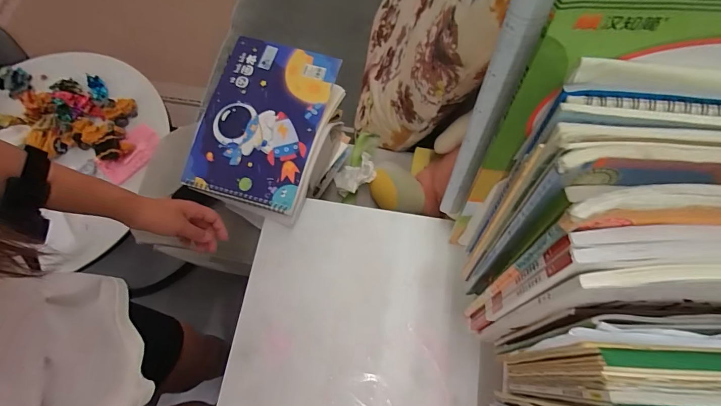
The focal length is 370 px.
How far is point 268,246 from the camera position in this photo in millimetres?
584

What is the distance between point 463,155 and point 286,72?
1.293 feet

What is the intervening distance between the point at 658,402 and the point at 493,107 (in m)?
0.216

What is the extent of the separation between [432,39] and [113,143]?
0.808 m

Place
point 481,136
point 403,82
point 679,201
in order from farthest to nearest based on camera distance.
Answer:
point 403,82 > point 481,136 > point 679,201

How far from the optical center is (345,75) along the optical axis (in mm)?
1037

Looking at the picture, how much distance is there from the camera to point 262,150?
1.920 feet

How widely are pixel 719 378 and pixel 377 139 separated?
0.668 m

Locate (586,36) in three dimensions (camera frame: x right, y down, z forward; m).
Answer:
(0.118, -0.087, 0.191)

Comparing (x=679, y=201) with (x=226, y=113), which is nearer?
(x=679, y=201)

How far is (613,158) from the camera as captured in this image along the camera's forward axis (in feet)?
0.642

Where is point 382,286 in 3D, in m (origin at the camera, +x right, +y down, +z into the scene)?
(0.035, 0.130, 0.570)

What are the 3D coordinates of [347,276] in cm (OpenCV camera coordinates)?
(-2.0, 11.5, 57.7)

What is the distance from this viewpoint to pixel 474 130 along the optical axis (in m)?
0.314

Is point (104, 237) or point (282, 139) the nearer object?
point (282, 139)

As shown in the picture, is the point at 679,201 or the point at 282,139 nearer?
the point at 679,201

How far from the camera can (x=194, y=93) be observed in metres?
1.461

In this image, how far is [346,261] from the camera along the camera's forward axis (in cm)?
58.4

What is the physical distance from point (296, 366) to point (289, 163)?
0.302 meters

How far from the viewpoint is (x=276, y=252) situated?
22.93 inches

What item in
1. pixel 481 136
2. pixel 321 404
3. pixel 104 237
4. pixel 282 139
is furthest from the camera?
pixel 104 237

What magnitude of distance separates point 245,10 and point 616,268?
4.230 feet

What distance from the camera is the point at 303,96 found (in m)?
0.609
